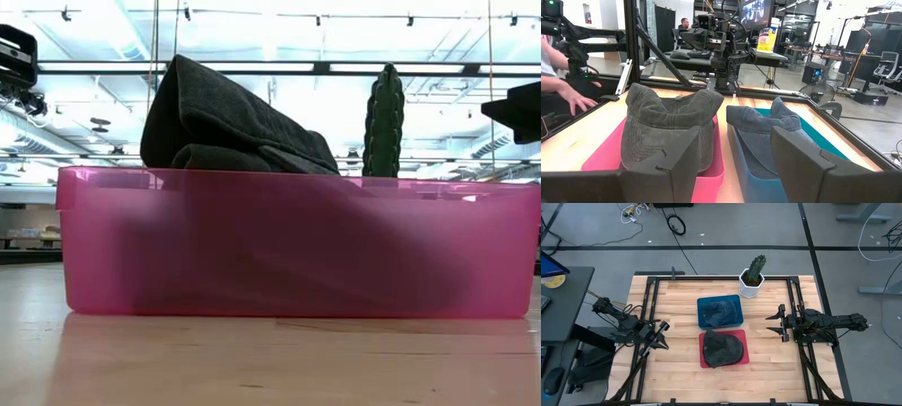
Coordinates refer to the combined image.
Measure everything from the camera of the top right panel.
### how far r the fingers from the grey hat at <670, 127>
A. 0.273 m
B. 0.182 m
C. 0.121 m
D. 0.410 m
B

